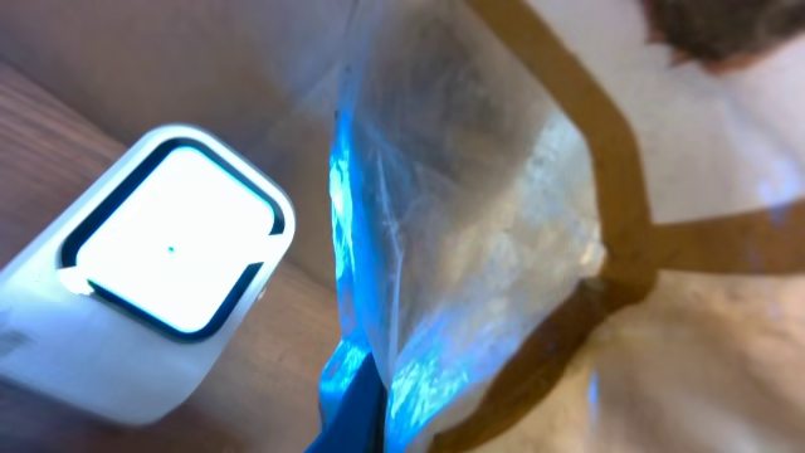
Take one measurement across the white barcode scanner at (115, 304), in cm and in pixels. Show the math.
Physical size ≈ 14.3 cm
Endpoints: (55, 396), (223, 144)
Size in pixels = sqrt((223 - 55)^2 + (396 - 144)^2) = 303 px
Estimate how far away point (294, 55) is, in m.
0.219
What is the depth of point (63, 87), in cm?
25.2
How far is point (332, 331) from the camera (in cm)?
31.9
